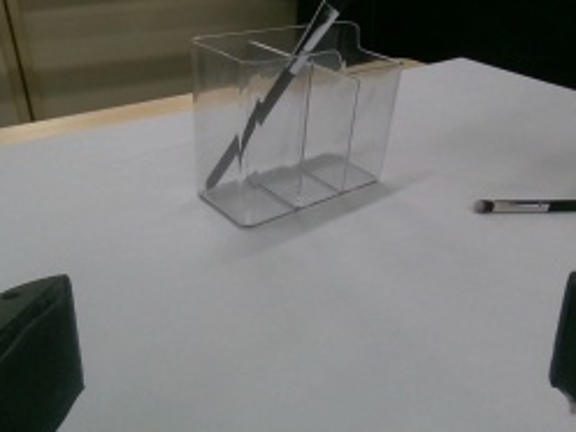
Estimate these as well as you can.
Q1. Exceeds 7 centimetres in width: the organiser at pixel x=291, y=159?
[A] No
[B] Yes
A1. [B] Yes

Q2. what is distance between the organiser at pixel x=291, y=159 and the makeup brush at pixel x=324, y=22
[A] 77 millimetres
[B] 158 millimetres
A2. [A] 77 millimetres

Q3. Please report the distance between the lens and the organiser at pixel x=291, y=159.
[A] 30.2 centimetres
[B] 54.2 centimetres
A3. [A] 30.2 centimetres

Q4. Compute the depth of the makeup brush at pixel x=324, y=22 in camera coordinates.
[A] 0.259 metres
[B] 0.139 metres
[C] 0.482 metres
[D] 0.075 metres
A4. [A] 0.259 metres

